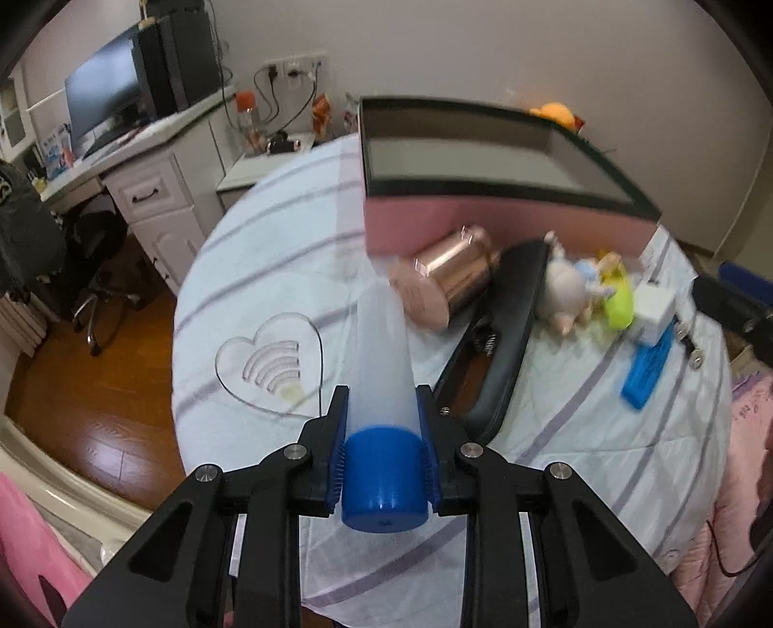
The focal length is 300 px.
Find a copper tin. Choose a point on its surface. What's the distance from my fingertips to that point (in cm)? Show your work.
Where the fingertips would meet: pixel (378, 395), depth ~ 13.1 cm
Copper tin: pixel (446, 280), depth ~ 14.5 cm
Forward = object depth - fingertip depth = 14.5 - 13.1 = 1.4 cm
Right of the fingertips ~ 3.4 cm
Down from the fingertips ~ -5.3 cm
Distance = sqrt(forward**2 + right**2 + down**2) = sqrt(1.4**2 + 3.4**2 + (-5.3)**2) = 6.5 cm
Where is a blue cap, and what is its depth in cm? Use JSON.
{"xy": [385, 488], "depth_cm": 6.9}
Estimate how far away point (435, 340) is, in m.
0.164
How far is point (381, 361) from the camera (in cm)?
11.7
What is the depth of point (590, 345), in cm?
16.1
